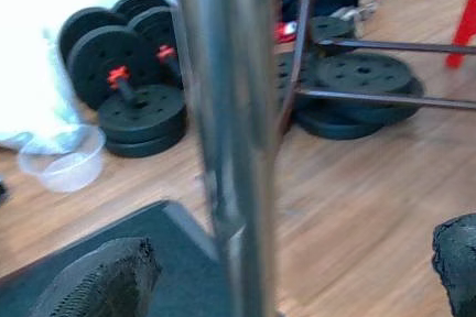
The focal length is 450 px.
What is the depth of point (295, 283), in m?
0.684
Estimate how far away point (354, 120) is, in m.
0.921
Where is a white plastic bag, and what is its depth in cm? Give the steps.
Location: (13, 98)
Opposite edges: (10, 148), (33, 31)
Apparent size = √((33 - 10)² + (148 - 31)²) = 119 px
Real size ≈ 25.7 cm
Distance from the camera = focal length × real size / apparent size = 450 × 25.7 / 119 = 97.2 cm
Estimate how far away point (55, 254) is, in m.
0.764
